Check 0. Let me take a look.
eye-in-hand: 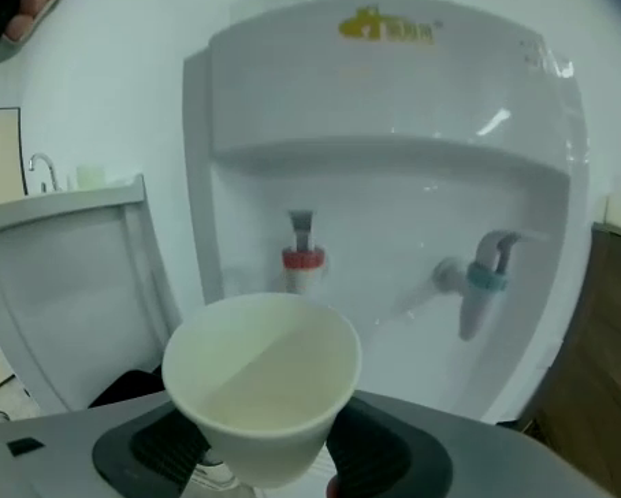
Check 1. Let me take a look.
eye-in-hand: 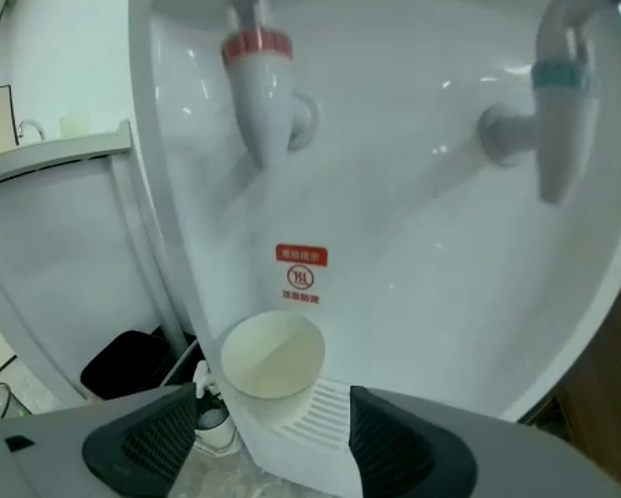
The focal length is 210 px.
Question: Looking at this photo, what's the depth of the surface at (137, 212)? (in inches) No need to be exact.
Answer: The distance from the camera to the surface at (137, 212) is 17 inches.

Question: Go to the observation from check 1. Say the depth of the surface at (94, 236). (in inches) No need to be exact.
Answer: The surface at (94, 236) has a depth from the camera of 13 inches.

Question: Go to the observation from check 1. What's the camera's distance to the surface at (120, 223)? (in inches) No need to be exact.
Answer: From the lens, the surface at (120, 223) is about 16 inches away.

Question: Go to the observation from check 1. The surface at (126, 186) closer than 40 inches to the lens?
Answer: Yep.

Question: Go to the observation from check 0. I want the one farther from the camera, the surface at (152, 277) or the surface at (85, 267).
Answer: Between the surface at (152, 277) and the surface at (85, 267), the greater distance from the camera belongs to the surface at (152, 277).

